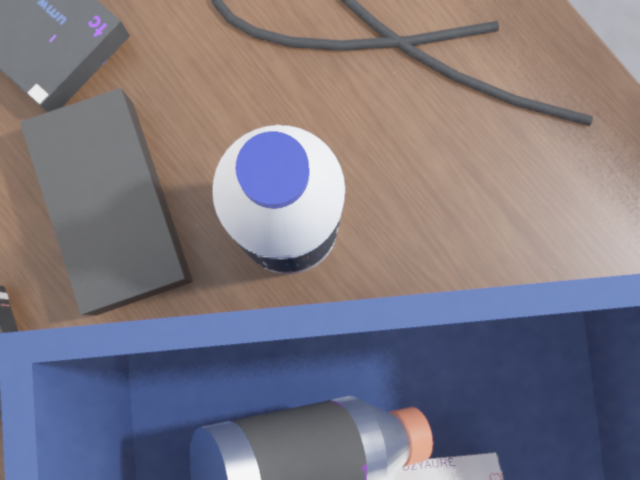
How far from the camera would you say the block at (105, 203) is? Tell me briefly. Roughly 476 mm.
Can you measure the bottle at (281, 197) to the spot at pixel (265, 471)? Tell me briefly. About 135 mm, straight-line.
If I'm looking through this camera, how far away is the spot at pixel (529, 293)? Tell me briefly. It's roughly 333 mm from the lens.
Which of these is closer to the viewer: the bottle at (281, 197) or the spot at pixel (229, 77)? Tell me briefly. Closer: the bottle at (281, 197)
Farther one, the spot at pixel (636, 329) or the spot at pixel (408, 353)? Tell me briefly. The spot at pixel (408, 353) is deeper.
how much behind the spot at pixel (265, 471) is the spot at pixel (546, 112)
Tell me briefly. by 126 mm
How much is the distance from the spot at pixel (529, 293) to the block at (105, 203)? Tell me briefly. My estimate is 255 mm.
